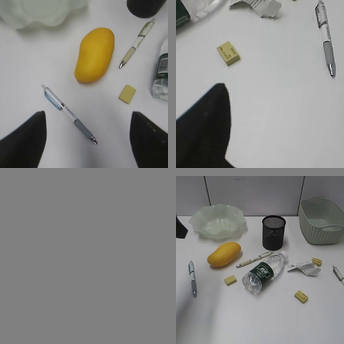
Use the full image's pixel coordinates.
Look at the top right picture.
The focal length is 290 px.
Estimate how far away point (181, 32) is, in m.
0.468
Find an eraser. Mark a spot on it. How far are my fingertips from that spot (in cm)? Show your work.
Where the fingertips would meet: pixel (291, 104), depth ≈ 12.1 cm
Eraser: pixel (229, 53), depth ≈ 41.8 cm
Ahead = object depth − fingertip depth = 41.8 − 12.1 = 29.7 cm
Right of the fingertips ≈ -9.2 cm
Down from the fingertips ≈ -1.1 cm
Total distance = √(ahead² + right² + down²) = √(29.7² + (-9.2)² + (-1.1)²) = 31.1 cm
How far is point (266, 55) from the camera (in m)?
0.423
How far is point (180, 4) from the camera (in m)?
0.444
